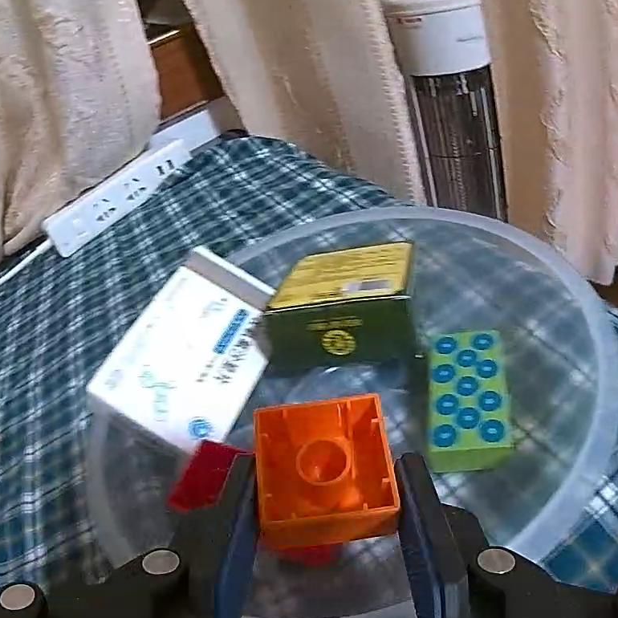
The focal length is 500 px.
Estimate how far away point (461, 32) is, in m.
0.49
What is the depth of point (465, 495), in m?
0.17
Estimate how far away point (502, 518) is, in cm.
16.1
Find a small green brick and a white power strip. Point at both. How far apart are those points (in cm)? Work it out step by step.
Small green brick: at (470, 410), depth ≈ 18.0 cm
White power strip: at (122, 193), depth ≈ 49.1 cm
Difference across the image ≈ 33.9 cm
Depth difference = 49.1 - 18.0 = 31.1 cm
Total distance = √(difference across the image² + depth difference²) = √(33.9² + 31.1²) = 46.0 cm
